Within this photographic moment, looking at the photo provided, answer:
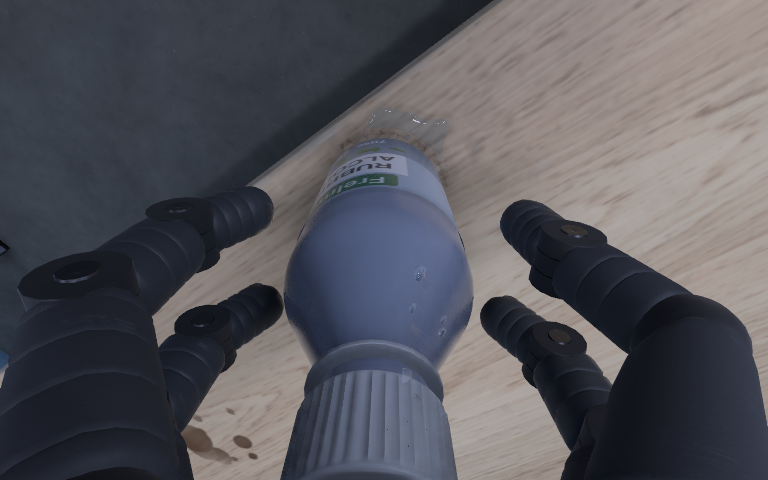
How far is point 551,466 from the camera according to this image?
0.294 meters

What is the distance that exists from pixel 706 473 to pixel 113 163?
52.85 inches

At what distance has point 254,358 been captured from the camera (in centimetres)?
25.1

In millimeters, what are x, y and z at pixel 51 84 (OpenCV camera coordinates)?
(-852, -398, 1011)

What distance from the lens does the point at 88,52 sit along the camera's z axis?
97.6cm

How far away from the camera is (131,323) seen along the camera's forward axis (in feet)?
0.212

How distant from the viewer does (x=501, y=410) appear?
0.268m

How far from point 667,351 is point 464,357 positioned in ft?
0.637

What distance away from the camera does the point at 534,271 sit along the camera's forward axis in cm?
10.7

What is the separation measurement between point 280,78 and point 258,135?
0.161 metres

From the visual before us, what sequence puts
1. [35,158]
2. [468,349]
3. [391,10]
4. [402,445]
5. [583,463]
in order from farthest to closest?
[35,158] → [391,10] → [468,349] → [583,463] → [402,445]

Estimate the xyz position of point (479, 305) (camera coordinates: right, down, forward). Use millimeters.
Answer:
(56, 38, 230)

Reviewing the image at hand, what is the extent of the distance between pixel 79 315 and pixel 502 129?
0.173 m

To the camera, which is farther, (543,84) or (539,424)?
(539,424)

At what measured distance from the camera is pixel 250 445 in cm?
28.8

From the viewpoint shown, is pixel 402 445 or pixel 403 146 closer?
pixel 402 445

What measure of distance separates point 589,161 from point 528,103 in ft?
0.141

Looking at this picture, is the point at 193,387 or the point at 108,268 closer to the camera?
the point at 108,268

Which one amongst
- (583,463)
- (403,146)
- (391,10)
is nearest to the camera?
(583,463)

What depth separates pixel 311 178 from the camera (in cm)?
19.7

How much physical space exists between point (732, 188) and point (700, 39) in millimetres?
77

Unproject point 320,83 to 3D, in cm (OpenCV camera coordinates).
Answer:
(-16.1, -39.7, 100.0)

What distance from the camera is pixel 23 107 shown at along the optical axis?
3.403ft
